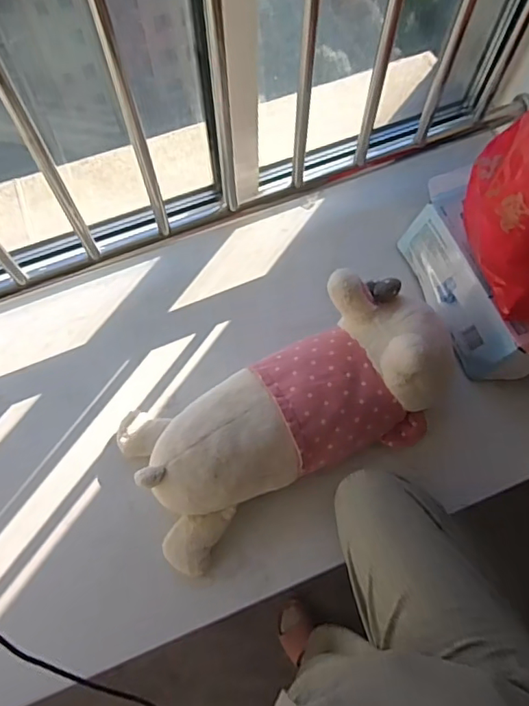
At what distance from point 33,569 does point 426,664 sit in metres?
0.616

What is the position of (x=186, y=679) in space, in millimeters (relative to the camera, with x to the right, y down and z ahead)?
(-195, 812, 1348)

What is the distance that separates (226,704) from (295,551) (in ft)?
2.484

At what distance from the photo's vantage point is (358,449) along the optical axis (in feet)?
2.830

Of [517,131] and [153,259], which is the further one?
[153,259]

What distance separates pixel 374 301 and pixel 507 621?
474 mm

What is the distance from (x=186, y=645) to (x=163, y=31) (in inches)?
52.26

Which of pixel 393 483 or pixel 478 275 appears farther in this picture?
pixel 478 275

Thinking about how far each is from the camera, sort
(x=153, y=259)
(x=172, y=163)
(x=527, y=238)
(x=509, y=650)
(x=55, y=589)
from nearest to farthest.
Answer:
(x=509, y=650) → (x=527, y=238) → (x=55, y=589) → (x=153, y=259) → (x=172, y=163)

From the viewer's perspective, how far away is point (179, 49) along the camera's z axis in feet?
2.646

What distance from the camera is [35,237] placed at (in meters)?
1.114

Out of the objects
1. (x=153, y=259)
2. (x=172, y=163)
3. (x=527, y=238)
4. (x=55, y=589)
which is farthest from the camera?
(x=172, y=163)

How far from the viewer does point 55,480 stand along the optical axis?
0.920m

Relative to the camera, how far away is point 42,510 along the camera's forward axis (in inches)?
35.59

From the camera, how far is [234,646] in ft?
4.635

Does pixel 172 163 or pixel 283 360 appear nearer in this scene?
pixel 283 360

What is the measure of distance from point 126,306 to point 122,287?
0.140 ft

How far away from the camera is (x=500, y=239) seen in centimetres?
81.9

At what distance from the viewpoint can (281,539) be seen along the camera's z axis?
0.875 metres

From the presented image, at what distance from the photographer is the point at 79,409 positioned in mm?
968

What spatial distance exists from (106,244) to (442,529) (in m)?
0.707

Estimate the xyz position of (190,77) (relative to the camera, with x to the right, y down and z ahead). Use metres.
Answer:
(-0.115, -0.431, 0.848)

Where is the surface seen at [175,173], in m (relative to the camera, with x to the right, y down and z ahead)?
(-0.197, -0.396, 1.195)
